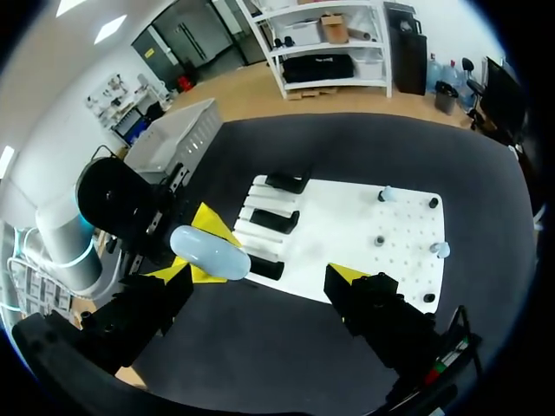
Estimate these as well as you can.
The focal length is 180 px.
Question: How far from the camera would you say the board near (347, 222) is in cm?
Answer: 21.1 cm

Question: How far from the camera would you say point (213, 66) is in cm?
Answer: 306.2 cm

Question: How far from the camera would you say the case near (209, 252) is in cm?
Answer: 10.1 cm

Question: How far from the camera would you say point (169, 274) is in cm?
Answer: 8.5 cm

Question: How far from the camera would you say point (284, 132) is in cm?
Answer: 34.6 cm

Question: How far from the camera would you say point (146, 167) is in cm?
Answer: 52.1 cm

Question: Tell me the distance between the camera and point (247, 339). (Unit: cm)
Answer: 18.4 cm

Question: How far from the camera would you say point (228, 199) is in cm?
Answer: 30.9 cm

